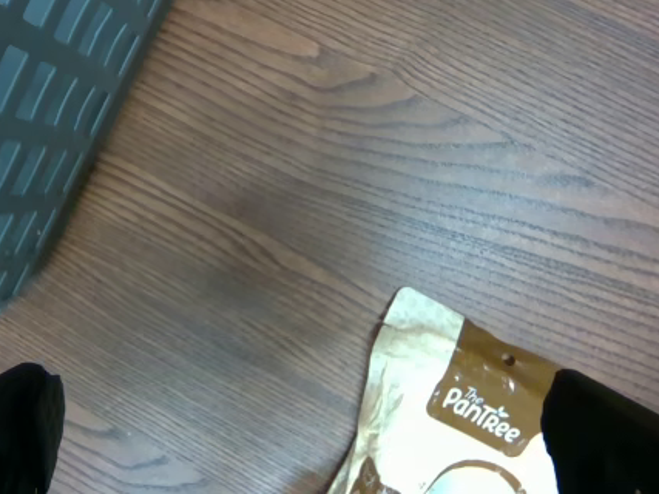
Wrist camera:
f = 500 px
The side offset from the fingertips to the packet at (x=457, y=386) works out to 10cm right.
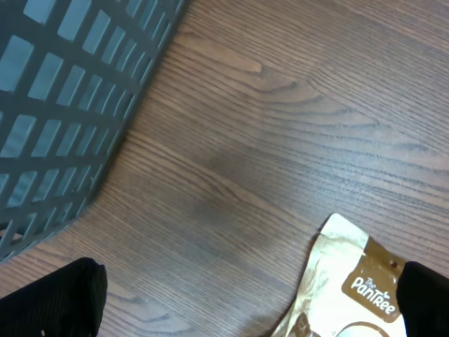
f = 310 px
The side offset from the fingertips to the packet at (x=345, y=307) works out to 10cm right.
